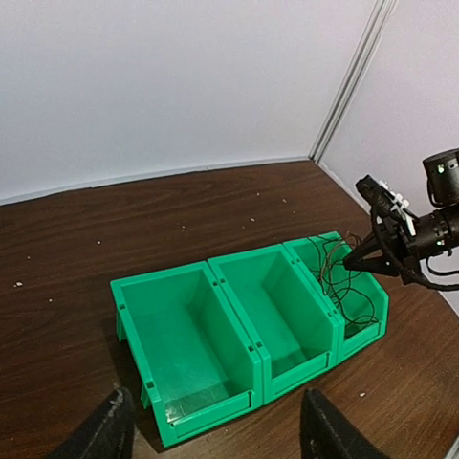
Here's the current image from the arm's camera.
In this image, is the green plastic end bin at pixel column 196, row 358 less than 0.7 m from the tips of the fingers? yes
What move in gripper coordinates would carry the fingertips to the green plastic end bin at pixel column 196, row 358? left: 0.024 m; down: 0.205 m; forward: 0.223 m
